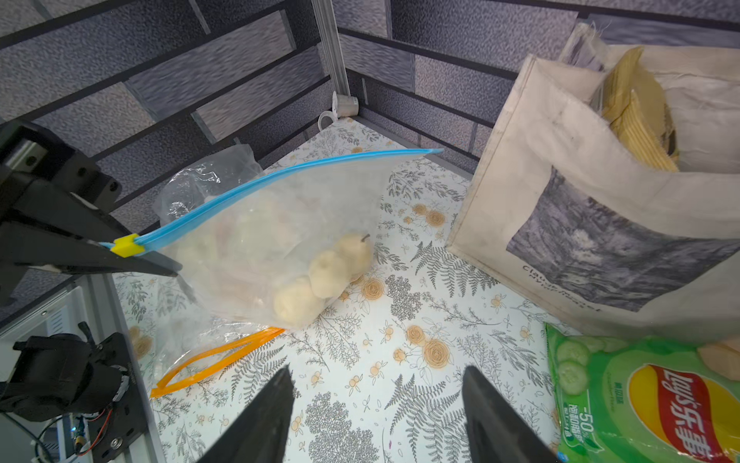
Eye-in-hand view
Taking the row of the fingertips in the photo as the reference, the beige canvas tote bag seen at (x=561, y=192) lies above it.
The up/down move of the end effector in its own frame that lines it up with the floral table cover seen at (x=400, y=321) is 23 cm down.
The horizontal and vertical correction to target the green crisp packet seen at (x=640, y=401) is 27 cm right and 17 cm down.
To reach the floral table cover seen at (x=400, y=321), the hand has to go right.
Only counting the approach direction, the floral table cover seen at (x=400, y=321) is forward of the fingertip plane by 27 cm.
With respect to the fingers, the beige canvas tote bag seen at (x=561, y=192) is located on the right.
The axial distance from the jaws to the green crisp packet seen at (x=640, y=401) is 11 cm.
